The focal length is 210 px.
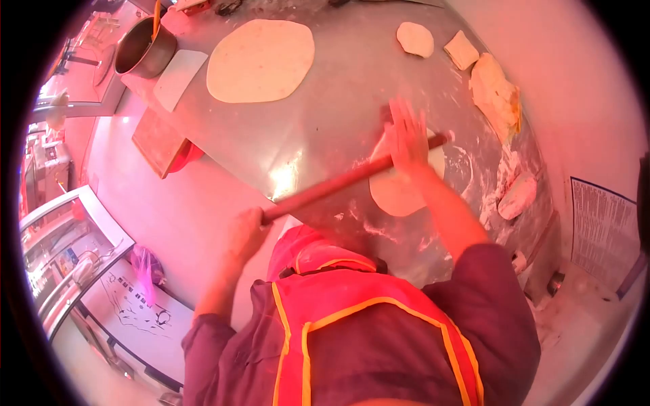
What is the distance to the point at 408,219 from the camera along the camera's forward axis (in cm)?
50.4

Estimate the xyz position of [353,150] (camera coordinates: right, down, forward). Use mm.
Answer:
(32, -119, 436)

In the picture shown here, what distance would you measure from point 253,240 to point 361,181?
257mm

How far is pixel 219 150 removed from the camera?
379 millimetres

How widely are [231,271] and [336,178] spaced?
0.283 m

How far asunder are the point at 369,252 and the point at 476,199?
0.369 metres

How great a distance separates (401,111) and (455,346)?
1.340 ft

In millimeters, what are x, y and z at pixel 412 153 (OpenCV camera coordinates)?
(147, -105, 388)

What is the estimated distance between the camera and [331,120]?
1.340ft

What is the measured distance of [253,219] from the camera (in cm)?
37.5

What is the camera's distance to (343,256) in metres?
0.444

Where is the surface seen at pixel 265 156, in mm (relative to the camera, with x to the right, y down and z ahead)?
(-153, -103, 410)

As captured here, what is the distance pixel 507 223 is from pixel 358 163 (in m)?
0.640

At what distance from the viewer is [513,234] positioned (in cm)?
61.7

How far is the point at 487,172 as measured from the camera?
51.5 centimetres

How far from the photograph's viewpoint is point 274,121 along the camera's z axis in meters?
0.384

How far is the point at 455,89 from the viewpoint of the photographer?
420 mm
